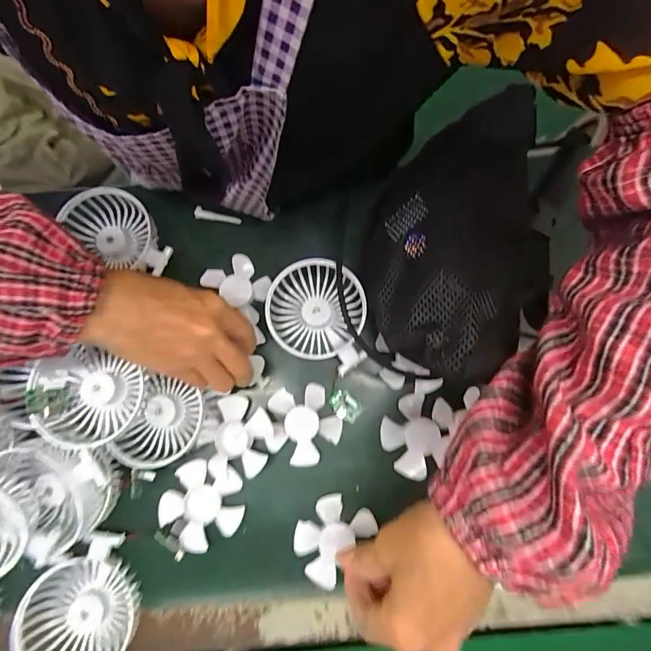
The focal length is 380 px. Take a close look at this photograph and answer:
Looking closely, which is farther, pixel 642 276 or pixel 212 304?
pixel 212 304

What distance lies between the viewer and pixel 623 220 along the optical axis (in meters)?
0.237

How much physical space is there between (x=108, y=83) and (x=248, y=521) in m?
0.337

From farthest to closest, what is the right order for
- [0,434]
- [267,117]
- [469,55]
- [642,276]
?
[0,434] > [267,117] > [469,55] > [642,276]

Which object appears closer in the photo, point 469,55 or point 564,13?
point 564,13

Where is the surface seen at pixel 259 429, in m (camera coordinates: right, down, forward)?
(-0.058, 0.093, 0.340)

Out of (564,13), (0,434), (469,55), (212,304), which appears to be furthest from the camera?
(0,434)

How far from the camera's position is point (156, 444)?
353mm

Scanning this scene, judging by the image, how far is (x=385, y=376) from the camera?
1.182 feet

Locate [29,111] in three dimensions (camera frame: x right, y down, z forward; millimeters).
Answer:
(-620, -450, 804)

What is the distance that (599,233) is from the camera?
0.846 feet

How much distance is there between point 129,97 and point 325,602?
1.320 feet

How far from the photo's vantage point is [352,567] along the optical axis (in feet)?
0.859

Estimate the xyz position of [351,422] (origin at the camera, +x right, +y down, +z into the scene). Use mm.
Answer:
(24, 91, 359)

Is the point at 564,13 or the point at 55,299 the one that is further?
the point at 55,299

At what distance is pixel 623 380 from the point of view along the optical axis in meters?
0.177

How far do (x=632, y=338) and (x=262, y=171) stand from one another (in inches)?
9.89

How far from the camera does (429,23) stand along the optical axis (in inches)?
7.49

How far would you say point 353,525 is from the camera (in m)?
0.336

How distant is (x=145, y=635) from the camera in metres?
0.326

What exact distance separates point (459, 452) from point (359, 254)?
229mm

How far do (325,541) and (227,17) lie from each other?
369mm

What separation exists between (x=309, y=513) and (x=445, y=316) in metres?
0.215
